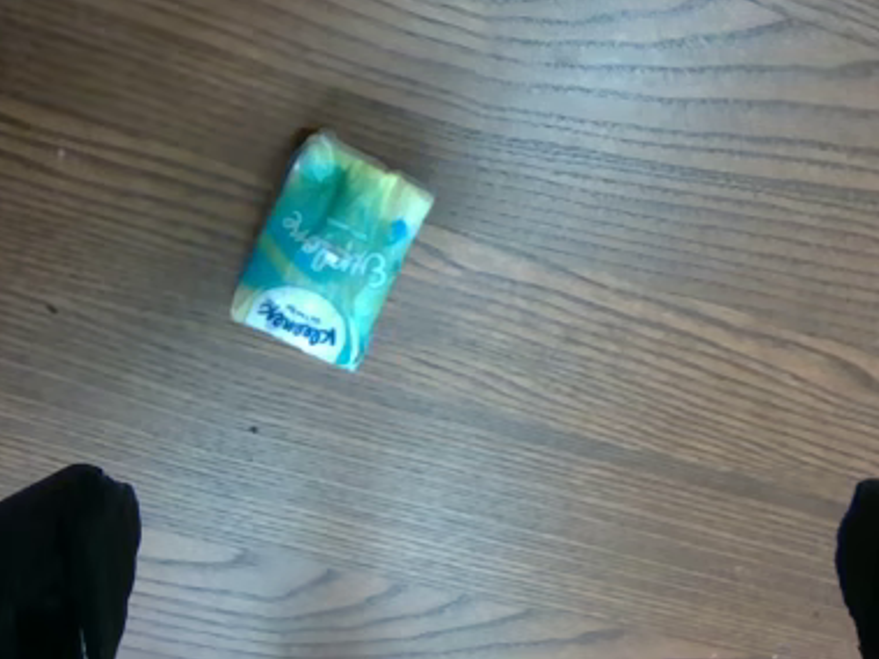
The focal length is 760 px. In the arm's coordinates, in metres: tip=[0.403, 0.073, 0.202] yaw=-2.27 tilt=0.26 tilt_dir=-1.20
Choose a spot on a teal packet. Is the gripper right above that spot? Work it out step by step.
Teal packet: pixel (349, 212)
Spot straight below the gripper: (413, 225)
Gap right in the image ≈ -0.022 m
Gap up in the image ≈ 0.005 m
Image right, in the arm's axes = (cos(yaw), sin(yaw)) = (cos(-2.27), sin(-2.27)) = (-0.644, -0.765)
Image up, in the arm's axes = (-sin(yaw), cos(yaw)) = (0.765, -0.644)
Move = gap right · image right + gap up · image up = -0.022 · (-0.644, -0.765) + 0.005 · (0.765, -0.644) = (0.018, 0.014) m
New position = tip + move = (0.403, 0.073) + (0.018, 0.014) = (0.421, 0.087) m
Distance to move = √(0.018² + 0.014²) = 0.023 m
Lined up (within 0.02 m)? 0.023 ≥ 0.02, so no
